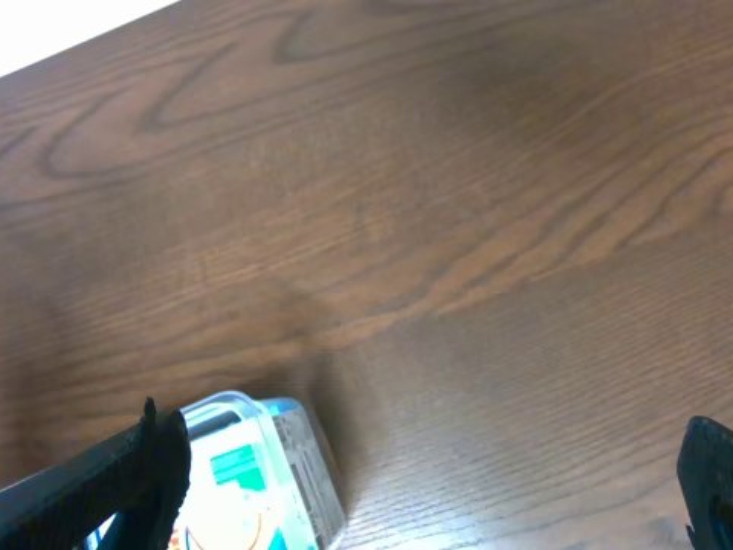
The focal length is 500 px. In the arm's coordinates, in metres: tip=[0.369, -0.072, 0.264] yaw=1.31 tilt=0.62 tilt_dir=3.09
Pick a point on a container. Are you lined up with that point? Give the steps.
Container: pixel (260, 503)
Where the gripper would land, going straight down: (491, 386)
Error right in the image ≈ -0.152 m
Error up in the image ≈ -0.076 m
Image right, in the arm's axes = (cos(yaw), sin(yaw)) = (cos(1.31), sin(1.31)) = (0.258, 0.966)
Image up, in the arm's axes = (-sin(yaw), cos(yaw)) = (-0.966, 0.258)
Move = error right * image right + error up * image up = -0.152 * (0.258, 0.966) + (-0.076) * (-0.966, 0.258) = (0.034, -0.166) m
Goal = tip + move = (0.369, -0.072) + (0.034, -0.166) = (0.403, -0.238) m
Distance to move = sqrt(0.034^2 + (-0.166)^2) = 0.169 m
Lined up (within 0.02 m)? 0.169 >= 0.02, so no
